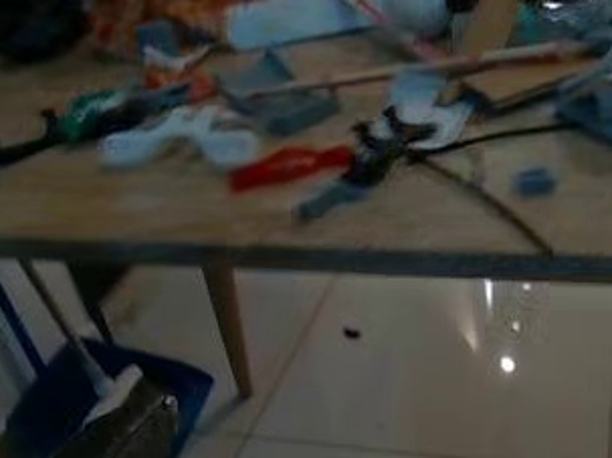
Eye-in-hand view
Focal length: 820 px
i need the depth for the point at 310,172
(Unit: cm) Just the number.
42.1

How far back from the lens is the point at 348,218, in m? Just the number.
0.377

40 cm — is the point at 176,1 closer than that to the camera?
No.

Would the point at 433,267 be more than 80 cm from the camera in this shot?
No.

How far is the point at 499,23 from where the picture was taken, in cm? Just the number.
49.2

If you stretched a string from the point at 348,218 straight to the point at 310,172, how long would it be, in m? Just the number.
0.053

